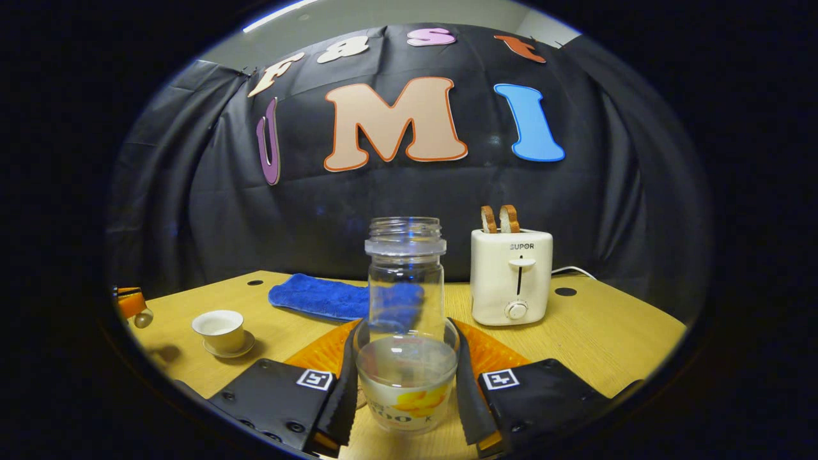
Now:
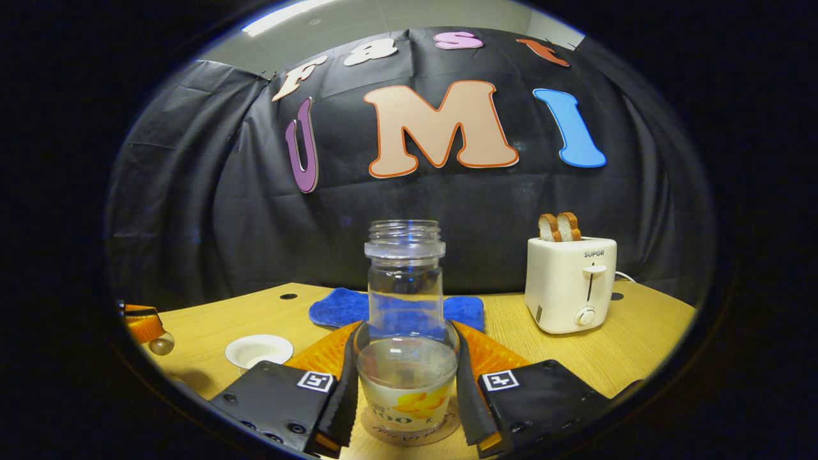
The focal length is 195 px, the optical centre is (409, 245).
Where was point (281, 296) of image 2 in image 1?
[248, 283]
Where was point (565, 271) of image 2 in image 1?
[494, 263]
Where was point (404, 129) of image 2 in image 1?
[358, 125]
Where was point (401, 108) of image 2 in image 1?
[358, 105]
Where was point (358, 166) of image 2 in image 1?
[316, 160]
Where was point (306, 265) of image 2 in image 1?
[271, 253]
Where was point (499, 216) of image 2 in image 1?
[443, 207]
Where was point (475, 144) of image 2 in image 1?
[424, 139]
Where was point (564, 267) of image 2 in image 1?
[493, 259]
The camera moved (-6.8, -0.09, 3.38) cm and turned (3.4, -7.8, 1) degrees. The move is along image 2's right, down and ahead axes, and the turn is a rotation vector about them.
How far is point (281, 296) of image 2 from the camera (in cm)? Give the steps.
In image 1: (248, 283)
Lens distortion: too large to triangulate
Estimated depth ≈ 45.0 cm
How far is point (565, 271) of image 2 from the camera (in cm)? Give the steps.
In image 1: (494, 263)
Lens distortion: too large to triangulate
Estimated depth ≈ 20.5 cm
